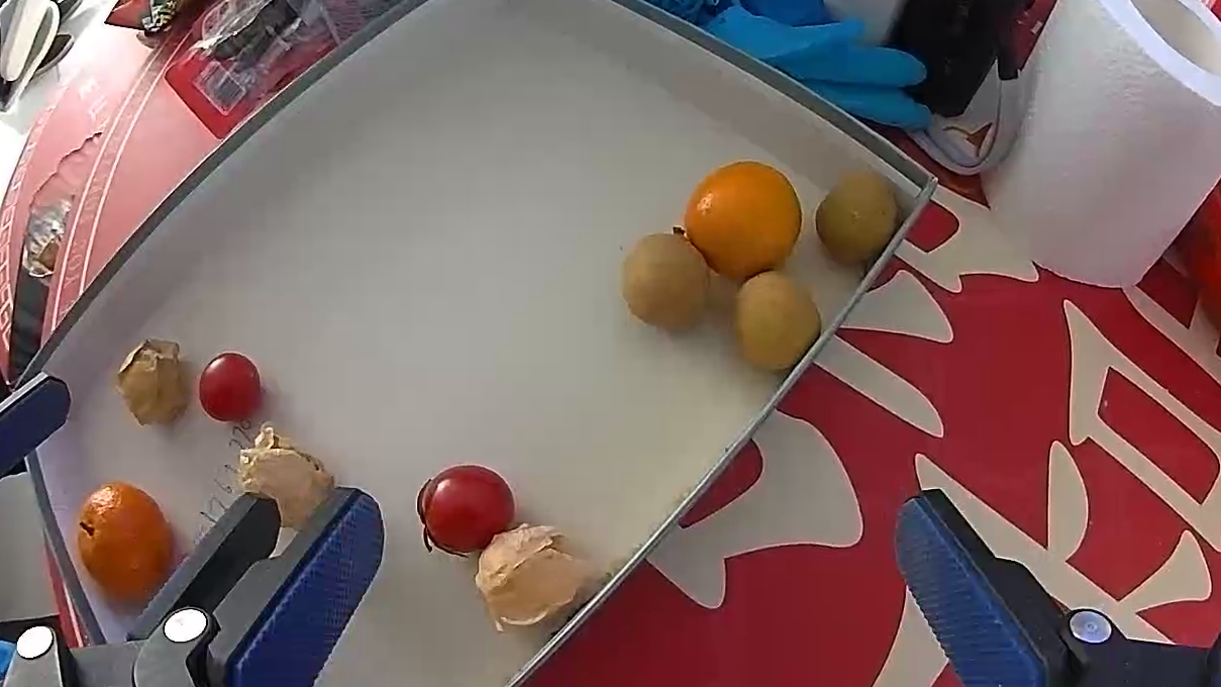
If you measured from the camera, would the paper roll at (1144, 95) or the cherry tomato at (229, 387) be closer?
paper roll
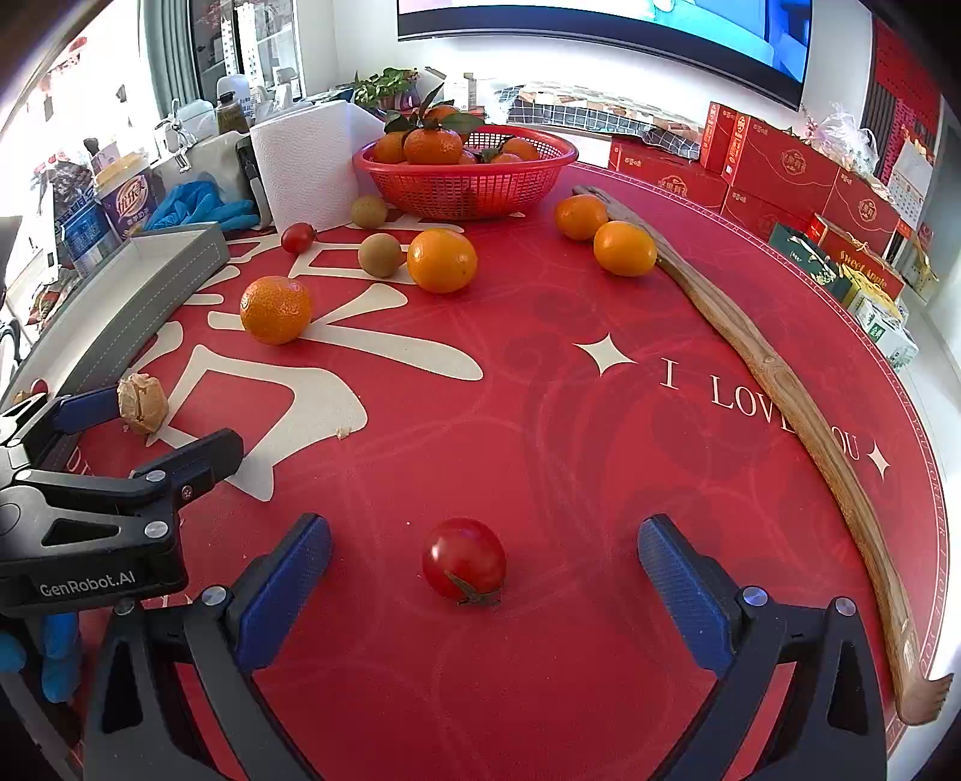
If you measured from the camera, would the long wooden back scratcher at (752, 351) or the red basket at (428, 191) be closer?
long wooden back scratcher
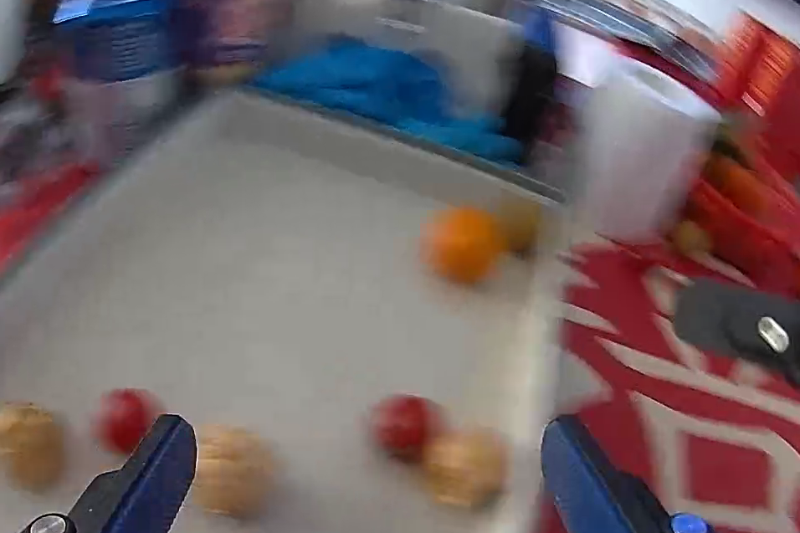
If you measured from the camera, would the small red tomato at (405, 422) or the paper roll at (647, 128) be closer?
small red tomato
